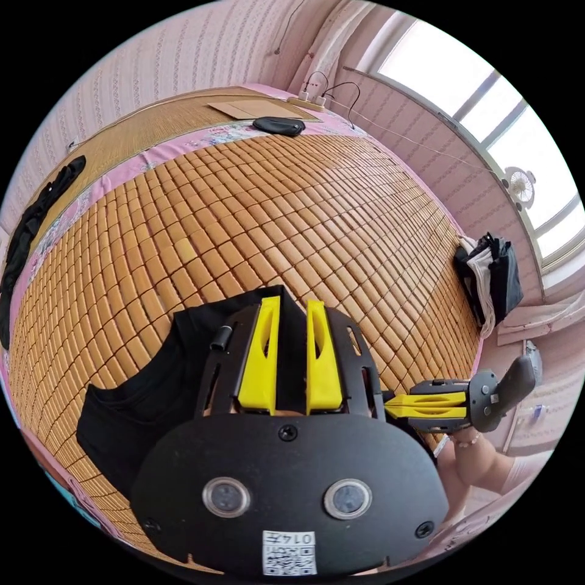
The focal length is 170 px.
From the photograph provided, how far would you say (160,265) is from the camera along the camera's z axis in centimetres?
18.3

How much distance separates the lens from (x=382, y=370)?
0.22 m

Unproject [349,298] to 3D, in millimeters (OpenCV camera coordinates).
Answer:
(80, 0, 243)

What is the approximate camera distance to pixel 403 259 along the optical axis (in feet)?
1.01

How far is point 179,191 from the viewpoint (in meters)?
0.22

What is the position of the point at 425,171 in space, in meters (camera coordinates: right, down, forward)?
(0.952, -0.919, 0.811)

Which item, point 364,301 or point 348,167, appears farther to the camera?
point 348,167

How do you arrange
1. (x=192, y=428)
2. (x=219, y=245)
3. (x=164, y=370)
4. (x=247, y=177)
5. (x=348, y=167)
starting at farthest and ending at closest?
(x=348, y=167) → (x=247, y=177) → (x=219, y=245) → (x=164, y=370) → (x=192, y=428)

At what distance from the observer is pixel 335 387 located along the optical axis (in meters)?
0.07

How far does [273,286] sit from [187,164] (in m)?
0.32

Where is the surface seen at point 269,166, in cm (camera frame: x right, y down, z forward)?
(-5.3, -27.6, 29.4)

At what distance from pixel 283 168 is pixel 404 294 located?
350 mm

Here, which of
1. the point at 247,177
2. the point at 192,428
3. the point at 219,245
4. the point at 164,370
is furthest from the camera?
the point at 247,177

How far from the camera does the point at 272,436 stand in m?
0.04

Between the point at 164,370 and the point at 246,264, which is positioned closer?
the point at 164,370

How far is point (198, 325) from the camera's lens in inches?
6.67

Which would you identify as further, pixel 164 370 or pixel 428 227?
pixel 428 227

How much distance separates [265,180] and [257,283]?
0.700 ft

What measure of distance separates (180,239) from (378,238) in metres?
0.34

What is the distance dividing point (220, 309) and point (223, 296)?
19mm

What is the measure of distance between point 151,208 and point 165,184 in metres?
0.06

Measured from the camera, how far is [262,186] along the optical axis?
26.8 cm

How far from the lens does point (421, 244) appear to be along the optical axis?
0.35 meters
